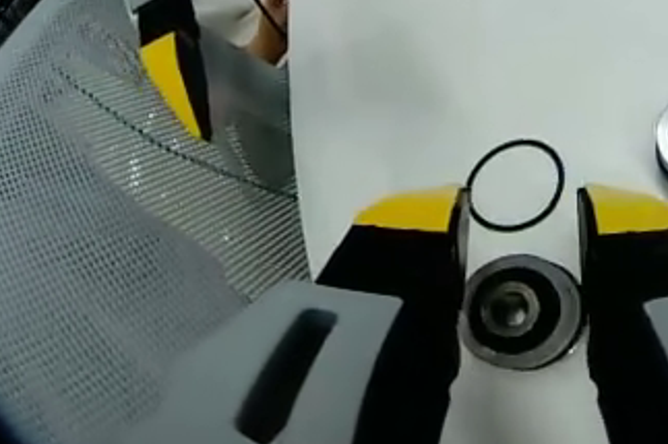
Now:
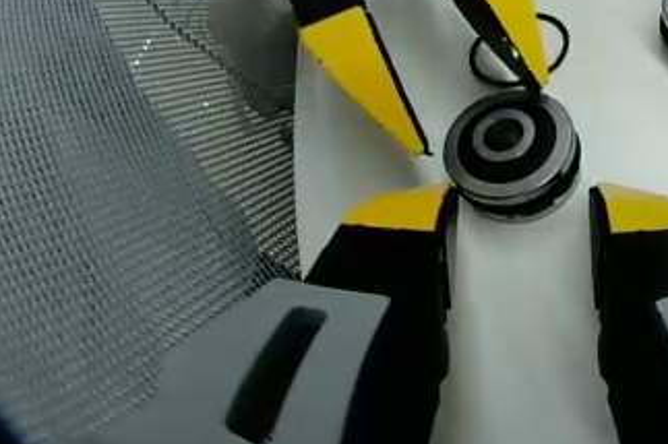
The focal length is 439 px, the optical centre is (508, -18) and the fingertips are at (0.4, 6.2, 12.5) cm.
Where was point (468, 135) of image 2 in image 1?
[477, 304]
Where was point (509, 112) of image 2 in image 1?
[514, 285]
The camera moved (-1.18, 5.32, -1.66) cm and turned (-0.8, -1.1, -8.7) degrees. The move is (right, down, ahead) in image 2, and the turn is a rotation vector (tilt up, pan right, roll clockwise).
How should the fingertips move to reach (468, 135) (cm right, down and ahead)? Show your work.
Same point in image 1: (477, 304)
Lens distortion: too large to triangulate
Depth ≈ 13.1 cm
Right of the camera ≈ -1.2 cm
Down from the camera ≈ 4.8 cm
From the fingertips = (right, down, depth) − fingertips = (-1.2, 4.8, 13.1) − (0.4, 6.2, 12.5) = (-1.6, -1.4, 0.6) cm
Would closing now pinch that exact spot? maybe
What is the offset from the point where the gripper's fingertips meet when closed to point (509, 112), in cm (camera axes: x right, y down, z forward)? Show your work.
Same point in image 1: (514, 285)
Lens distortion: too large to triangulate
Depth ≈ 13.2 cm
Right of the camera ≈ 0.0 cm
Down from the camera ≈ 4.1 cm
From the fingertips = (right, down, depth) − fingertips = (0.0, 4.1, 13.2) − (0.4, 6.2, 12.5) = (-0.4, -2.1, 0.7) cm
Would closing now pinch that exact spot? no
